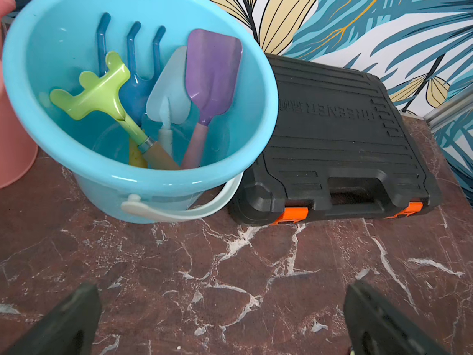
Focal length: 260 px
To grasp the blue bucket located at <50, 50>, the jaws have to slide left.
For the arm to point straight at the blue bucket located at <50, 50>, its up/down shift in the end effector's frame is 6 cm up.
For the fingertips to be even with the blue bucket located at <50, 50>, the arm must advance 17 cm.
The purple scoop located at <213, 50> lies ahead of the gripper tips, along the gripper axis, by 25 cm.
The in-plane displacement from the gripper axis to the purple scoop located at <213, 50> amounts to 1 cm to the left and 5 cm up.
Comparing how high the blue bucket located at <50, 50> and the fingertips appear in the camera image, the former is higher.
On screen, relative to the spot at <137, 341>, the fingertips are higher.
